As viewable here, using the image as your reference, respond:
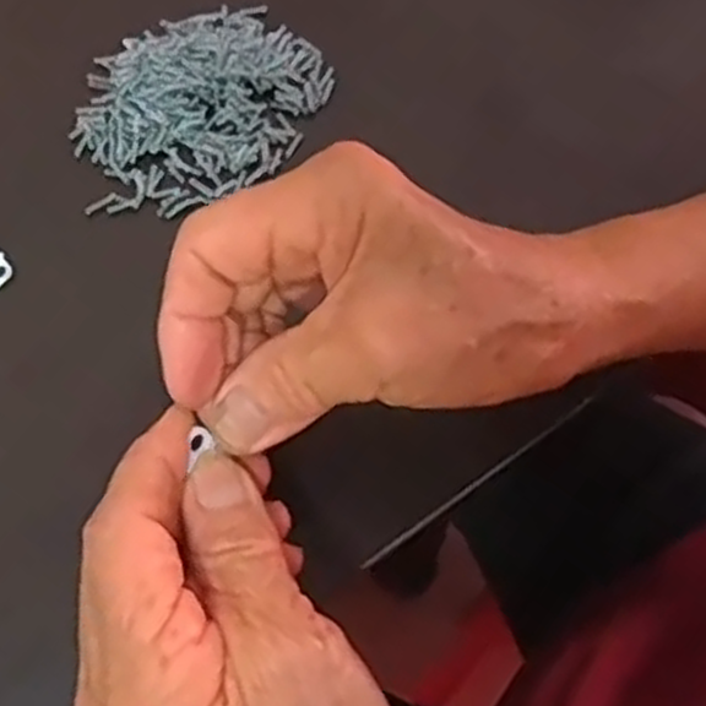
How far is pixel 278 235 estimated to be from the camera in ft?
0.76

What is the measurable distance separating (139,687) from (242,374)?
0.08 meters

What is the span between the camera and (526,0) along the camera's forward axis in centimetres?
43.0

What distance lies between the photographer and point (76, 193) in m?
0.36

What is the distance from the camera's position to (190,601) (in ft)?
0.73

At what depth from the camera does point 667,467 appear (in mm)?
572

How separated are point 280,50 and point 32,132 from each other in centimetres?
10.8

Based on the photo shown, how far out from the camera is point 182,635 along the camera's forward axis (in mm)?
213

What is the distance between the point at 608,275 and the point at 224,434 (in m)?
0.11

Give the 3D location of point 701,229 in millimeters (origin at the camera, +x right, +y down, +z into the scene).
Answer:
(96, -36, 278)

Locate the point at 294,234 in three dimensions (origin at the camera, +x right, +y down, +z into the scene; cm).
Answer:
(-1.5, -2.9, 23.2)

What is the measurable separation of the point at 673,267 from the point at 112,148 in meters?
0.21

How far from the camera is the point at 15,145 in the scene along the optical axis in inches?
14.38

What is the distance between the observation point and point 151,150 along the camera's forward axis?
364 mm

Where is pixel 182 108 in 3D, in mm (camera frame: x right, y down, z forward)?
(-68, -98, 367)

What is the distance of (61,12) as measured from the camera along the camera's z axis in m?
0.40

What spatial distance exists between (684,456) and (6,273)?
1.313 feet
